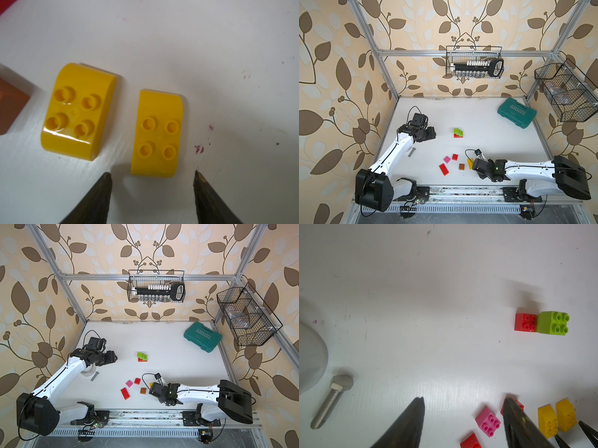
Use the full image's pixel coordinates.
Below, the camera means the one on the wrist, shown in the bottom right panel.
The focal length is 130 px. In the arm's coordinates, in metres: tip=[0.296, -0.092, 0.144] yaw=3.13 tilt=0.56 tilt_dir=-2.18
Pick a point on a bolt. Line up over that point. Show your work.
Bolt: pixel (329, 400)
Going straight down, the gripper lands at: (437, 361)
Gap right in the picture ≈ -0.136 m
Gap up in the picture ≈ -0.035 m
Picture right, in the arm's axes = (cos(yaw), sin(yaw)) = (cos(3.13), sin(3.13)) = (-1.000, 0.012)
Picture up, in the arm's axes = (-sin(yaw), cos(yaw)) = (-0.012, -1.000)
Move = gap right × picture right + gap up × picture up = -0.136 × (-1.000, 0.012) + (-0.035) × (-0.012, -1.000) = (0.136, 0.033) m
Goal = tip + move = (0.296, -0.092) + (0.136, 0.033) = (0.432, -0.059) m
Distance to move = √(0.136² + 0.033²) = 0.140 m
Lined up to begin with (within 0.02 m)? 0.140 ≥ 0.02, so no
